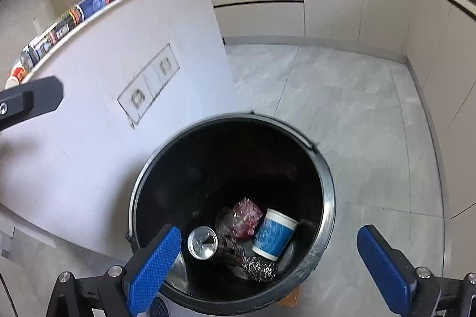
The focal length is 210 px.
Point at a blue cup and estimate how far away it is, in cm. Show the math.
Pixel: (276, 230)
Endpoints: (258, 228), (288, 242)
Size in pixels = √((288 − 258)² + (242 − 228)²) = 33 px
Real size ≈ 6.1 cm
Distance = focal length × real size ÷ size in pixels = 210 × 6.1 ÷ 33 = 38.8 cm
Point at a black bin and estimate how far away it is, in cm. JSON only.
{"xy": [224, 159], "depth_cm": 33.3}
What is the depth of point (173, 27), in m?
0.372
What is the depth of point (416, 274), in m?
0.060
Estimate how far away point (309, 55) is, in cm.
148.5
